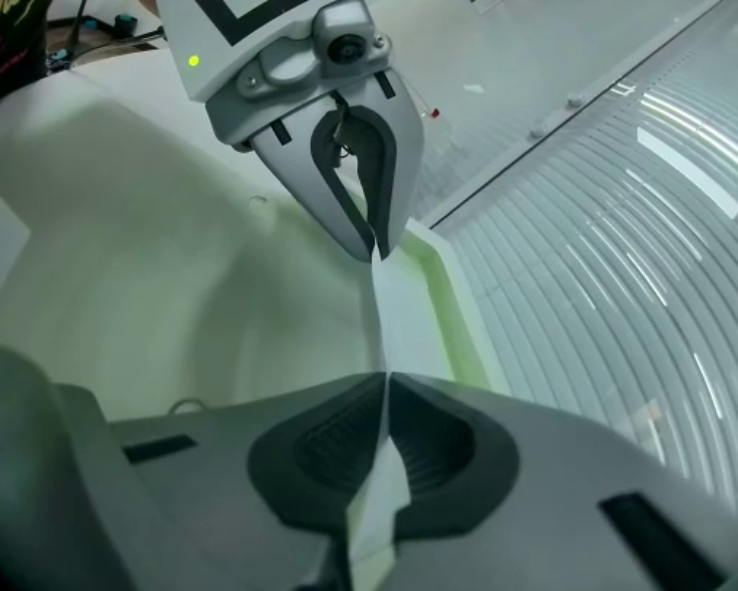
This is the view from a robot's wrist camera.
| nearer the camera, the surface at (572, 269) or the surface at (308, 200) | The surface at (308, 200). |
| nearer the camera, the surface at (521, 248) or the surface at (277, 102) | The surface at (277, 102). |
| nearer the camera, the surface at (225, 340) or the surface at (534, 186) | The surface at (225, 340). |
